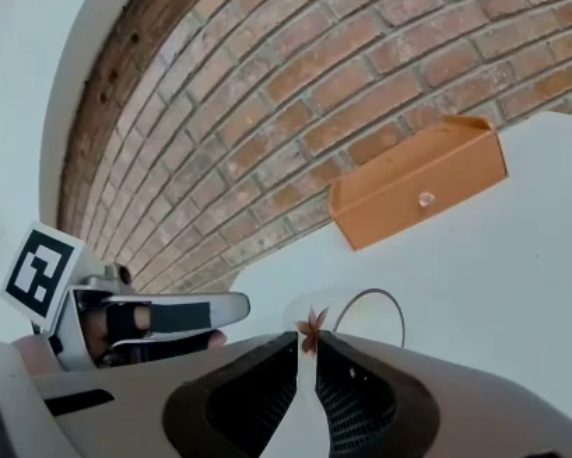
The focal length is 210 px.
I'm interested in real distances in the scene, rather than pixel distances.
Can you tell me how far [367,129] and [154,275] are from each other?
862mm

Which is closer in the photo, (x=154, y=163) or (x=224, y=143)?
(x=224, y=143)

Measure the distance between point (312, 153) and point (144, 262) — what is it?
74.1 centimetres

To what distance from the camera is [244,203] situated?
483 mm

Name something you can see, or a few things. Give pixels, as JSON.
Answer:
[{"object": "thin slit", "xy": [311, 328]}]

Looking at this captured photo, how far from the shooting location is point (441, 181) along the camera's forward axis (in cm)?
21.9

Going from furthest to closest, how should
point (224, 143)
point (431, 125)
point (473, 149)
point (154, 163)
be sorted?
1. point (154, 163)
2. point (224, 143)
3. point (431, 125)
4. point (473, 149)

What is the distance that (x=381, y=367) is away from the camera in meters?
0.065

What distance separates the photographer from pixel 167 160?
0.478 m

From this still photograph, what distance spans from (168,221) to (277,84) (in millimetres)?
474

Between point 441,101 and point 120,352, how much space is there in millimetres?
513

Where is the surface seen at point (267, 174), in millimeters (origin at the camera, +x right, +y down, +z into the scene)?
(-38, -114, 432)

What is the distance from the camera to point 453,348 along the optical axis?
119mm

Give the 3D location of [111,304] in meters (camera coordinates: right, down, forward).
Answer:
(-0.115, 0.049, 0.114)

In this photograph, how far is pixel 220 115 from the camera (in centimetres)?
39.2

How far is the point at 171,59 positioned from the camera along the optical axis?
0.350 metres

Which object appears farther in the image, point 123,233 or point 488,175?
point 123,233

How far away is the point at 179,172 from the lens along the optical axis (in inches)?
19.16
